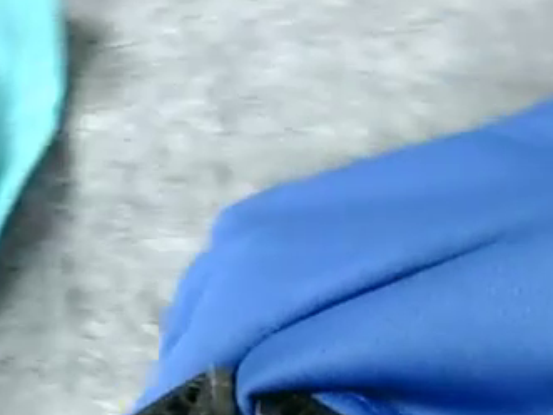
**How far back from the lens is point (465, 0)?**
19.2 centimeters, roughly.

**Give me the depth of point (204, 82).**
19.0 centimeters.

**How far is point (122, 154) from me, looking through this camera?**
Somewhere near 18.7 centimeters.

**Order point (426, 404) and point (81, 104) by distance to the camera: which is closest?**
Closer: point (426, 404)

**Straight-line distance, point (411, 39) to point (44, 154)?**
Around 9.4 centimeters, point to point.

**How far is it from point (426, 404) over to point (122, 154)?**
Close to 9.8 centimeters.

